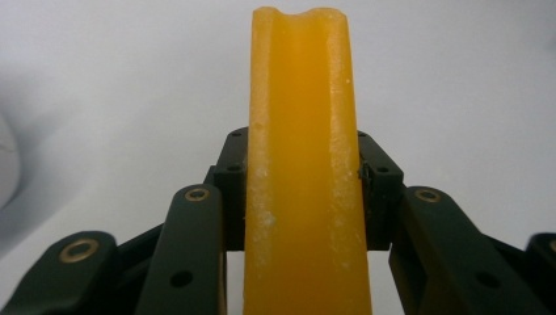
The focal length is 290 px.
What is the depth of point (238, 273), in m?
0.183
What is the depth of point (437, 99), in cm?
22.7
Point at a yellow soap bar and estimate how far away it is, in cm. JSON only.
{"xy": [306, 247], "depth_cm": 7.5}
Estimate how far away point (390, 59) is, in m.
0.234
